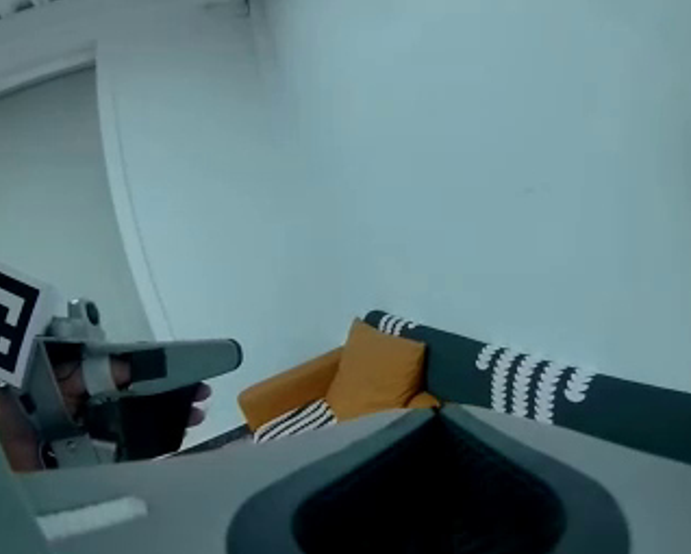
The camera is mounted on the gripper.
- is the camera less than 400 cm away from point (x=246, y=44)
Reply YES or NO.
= YES
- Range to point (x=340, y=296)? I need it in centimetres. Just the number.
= 169
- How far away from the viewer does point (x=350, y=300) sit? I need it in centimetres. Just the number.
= 158
